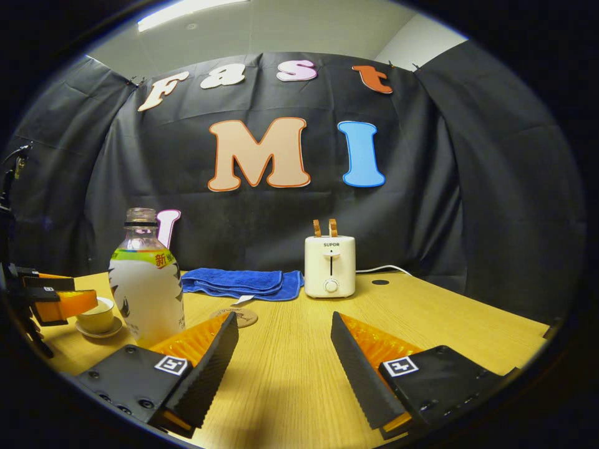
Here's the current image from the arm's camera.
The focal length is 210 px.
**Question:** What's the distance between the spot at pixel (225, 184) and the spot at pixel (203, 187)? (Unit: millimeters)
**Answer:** 85 millimeters

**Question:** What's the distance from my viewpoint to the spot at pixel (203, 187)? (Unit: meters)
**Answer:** 0.586 meters

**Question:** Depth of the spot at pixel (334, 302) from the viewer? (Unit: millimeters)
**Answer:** 358 millimeters

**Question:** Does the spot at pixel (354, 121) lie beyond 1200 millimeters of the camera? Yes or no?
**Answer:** no

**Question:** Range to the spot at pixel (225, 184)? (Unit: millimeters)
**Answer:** 573 millimeters

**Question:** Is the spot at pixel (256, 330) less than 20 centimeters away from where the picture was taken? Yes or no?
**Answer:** no

